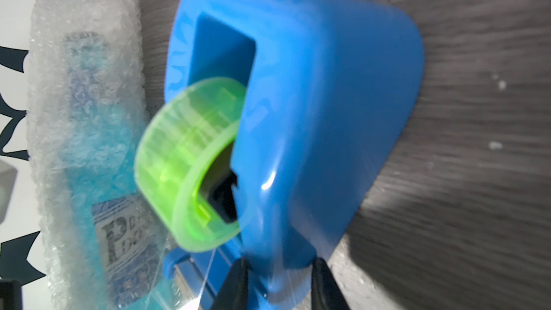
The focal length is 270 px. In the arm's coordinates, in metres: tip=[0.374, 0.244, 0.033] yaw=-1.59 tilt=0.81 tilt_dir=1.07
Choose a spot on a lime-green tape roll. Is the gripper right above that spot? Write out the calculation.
Lime-green tape roll: at (193, 126)
Where the gripper would land: (286, 269)
Gap right in the picture ≈ -0.007 m
Gap up in the picture ≈ 0.050 m
Picture right, in the arm's axes = (cos(yaw), sin(yaw)) = (cos(-1.59), sin(-1.59)) = (-0.019, -1.000)
Picture up, in the arm's axes = (-sin(yaw), cos(yaw)) = (1.000, -0.019)
Move = gap right * picture right + gap up * picture up = -0.007 * (-0.019, -1.000) + 0.050 * (1.000, -0.019) = (0.050, 0.006) m
Goal = tip + move = (0.374, 0.244) + (0.050, 0.006) = (0.424, 0.250) m
Length of the move = sqrt(0.050^2 + 0.006^2) = 0.050 m
Lined up (within 0.02 m)? 0.050 >= 0.02, so no
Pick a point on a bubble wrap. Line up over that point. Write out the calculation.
Bubble wrap: at (106, 239)
Where the gripper would land: (286, 269)
Gap right in the picture ≈ -0.133 m
Gap up in the picture ≈ -0.032 m (measured in the arm's xy plane; from this camera angle, the point appears above the landing spot)
Picture right, in the arm's axes = (cos(yaw), sin(yaw)) = (cos(-1.59), sin(-1.59)) = (-0.019, -1.000)
Picture up, in the arm's axes = (-sin(yaw), cos(yaw)) = (1.000, -0.019)
Move = gap right * picture right + gap up * picture up = -0.133 * (-0.019, -1.000) + (-0.032) * (1.000, -0.019) = (-0.029, 0.134) m
Goal = tip + move = (0.374, 0.244) + (-0.029, 0.134) = (0.345, 0.378) m
Length of the move = sqrt((-0.029)^2 + 0.134^2) = 0.137 m
Lined up to begin with (within 0.02 m)? 0.137 >= 0.02, so no
